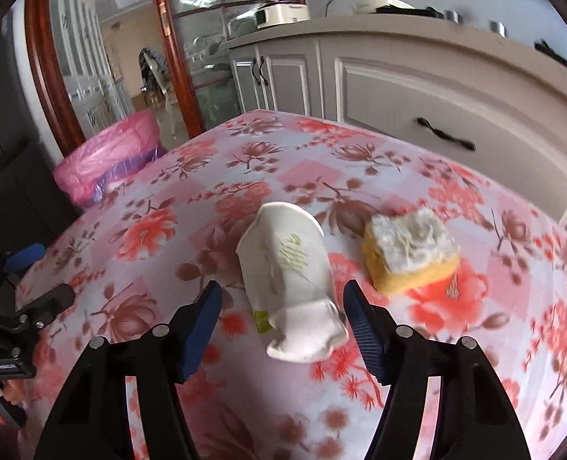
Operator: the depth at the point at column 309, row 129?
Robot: 0.337 meters.
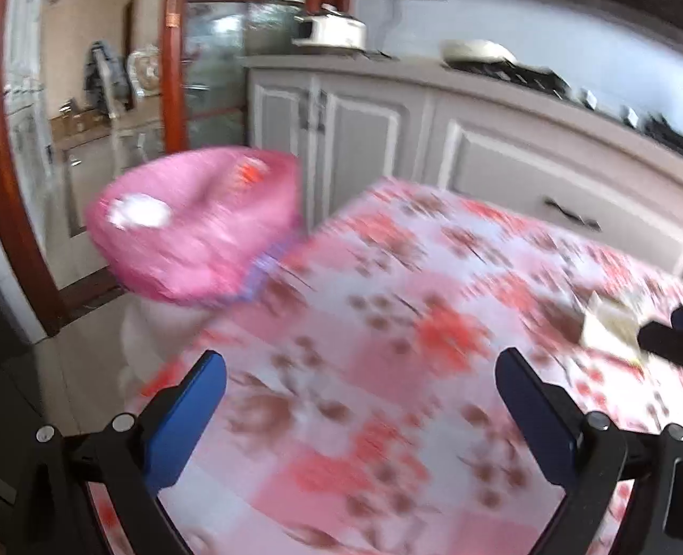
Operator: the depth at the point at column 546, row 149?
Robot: 0.511 meters.
